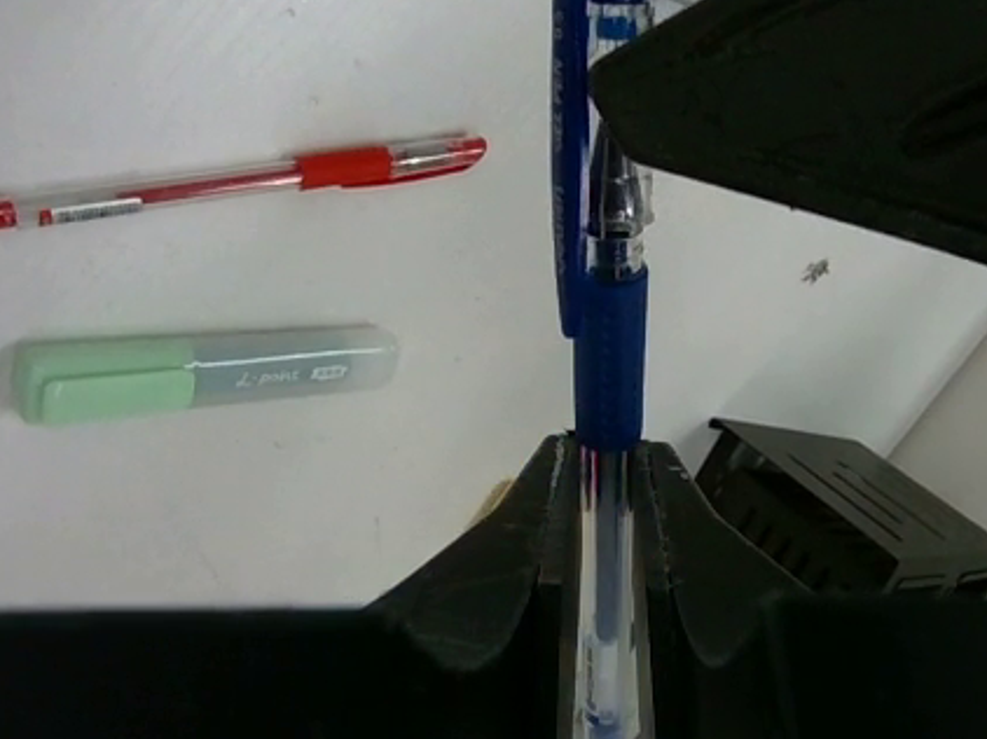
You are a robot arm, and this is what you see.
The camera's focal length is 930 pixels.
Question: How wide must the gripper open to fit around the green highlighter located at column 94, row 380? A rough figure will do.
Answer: It's about 21 mm across.

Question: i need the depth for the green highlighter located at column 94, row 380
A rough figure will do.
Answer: That's 257 mm.

